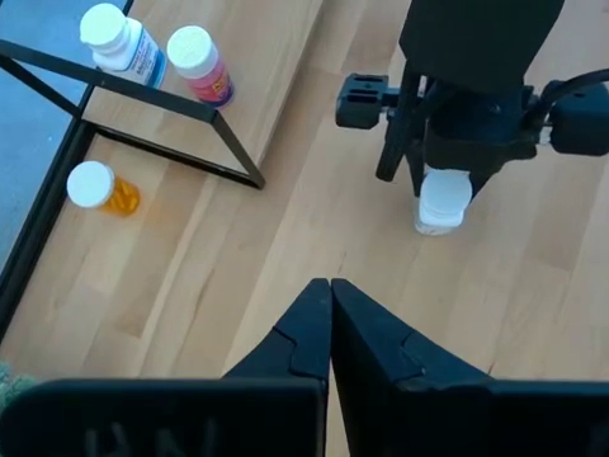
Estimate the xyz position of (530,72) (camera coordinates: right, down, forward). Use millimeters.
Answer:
(237, -163, 438)

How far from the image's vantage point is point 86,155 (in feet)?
1.502

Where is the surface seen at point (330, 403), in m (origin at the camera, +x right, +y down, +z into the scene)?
(0.024, 0.168, 0.393)

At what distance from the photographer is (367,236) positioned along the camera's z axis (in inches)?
16.57

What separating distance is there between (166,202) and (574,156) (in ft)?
1.389

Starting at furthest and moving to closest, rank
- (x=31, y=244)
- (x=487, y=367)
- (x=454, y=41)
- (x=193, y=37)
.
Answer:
(x=31, y=244), (x=487, y=367), (x=193, y=37), (x=454, y=41)

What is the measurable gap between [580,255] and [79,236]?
20.37 inches

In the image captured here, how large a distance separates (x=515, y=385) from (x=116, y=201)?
42.3 centimetres

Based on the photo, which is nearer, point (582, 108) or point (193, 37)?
point (582, 108)

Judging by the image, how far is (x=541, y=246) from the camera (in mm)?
407

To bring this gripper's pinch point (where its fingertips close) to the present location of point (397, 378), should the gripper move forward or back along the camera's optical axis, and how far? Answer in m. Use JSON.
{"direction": "back", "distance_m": 0.050}

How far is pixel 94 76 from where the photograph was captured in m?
0.267

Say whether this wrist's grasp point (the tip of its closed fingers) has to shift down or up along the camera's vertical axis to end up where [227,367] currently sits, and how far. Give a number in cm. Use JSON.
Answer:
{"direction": "down", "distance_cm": 12.0}

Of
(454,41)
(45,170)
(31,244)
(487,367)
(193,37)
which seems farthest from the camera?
(45,170)

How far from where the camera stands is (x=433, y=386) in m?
0.056

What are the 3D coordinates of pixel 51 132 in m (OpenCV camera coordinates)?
(-0.847, -0.320, 1.330)

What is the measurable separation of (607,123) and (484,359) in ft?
0.769

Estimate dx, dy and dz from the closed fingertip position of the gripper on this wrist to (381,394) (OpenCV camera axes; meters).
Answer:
(0.006, 0.005, -0.049)

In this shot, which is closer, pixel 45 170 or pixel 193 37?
pixel 193 37

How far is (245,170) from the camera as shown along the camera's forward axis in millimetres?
396

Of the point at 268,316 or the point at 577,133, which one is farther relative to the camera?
the point at 268,316

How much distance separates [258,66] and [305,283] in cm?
22.3

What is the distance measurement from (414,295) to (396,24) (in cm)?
29.5

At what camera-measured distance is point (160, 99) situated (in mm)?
261

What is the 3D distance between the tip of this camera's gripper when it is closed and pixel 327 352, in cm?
4.2

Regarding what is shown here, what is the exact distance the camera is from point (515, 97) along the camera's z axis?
0.241 metres

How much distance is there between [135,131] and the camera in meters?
0.413
